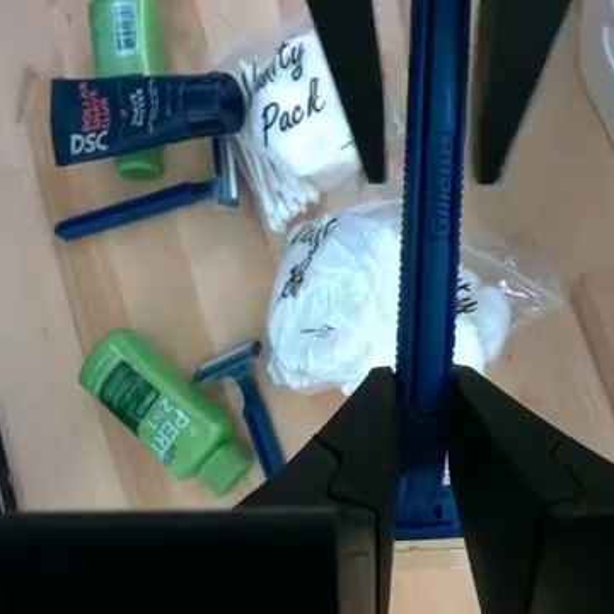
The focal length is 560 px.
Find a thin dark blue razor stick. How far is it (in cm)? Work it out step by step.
Position in the image: (434, 205)
Endpoints: (401, 267), (459, 268)
Size in the image = √((459 − 401)² + (268 − 267)²) = 58 px
Physical size ≈ 1.0 cm
Distance = focal length × physical size / size in the image = 560 × 1.0 / 58 = 9.7 cm
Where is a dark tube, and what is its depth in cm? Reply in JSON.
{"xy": [144, 116], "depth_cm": 27.1}
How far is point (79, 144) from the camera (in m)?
0.28
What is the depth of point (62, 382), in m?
0.31
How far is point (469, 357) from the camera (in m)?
0.24
